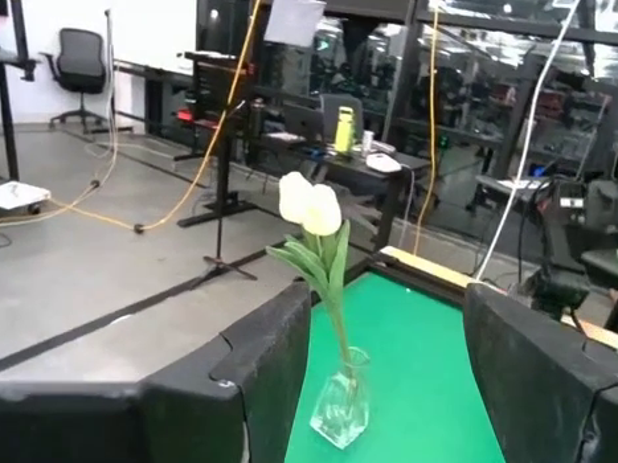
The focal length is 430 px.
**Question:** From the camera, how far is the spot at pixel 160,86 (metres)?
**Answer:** 4.900 metres

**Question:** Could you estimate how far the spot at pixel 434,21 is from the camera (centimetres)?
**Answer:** 339.8 centimetres

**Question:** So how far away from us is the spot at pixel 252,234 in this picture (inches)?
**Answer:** 127.5 inches

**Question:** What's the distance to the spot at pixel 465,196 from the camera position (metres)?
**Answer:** 3.669 metres

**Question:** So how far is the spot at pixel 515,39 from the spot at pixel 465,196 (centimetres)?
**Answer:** 129.7 centimetres

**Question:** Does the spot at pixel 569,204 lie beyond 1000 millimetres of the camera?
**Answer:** no

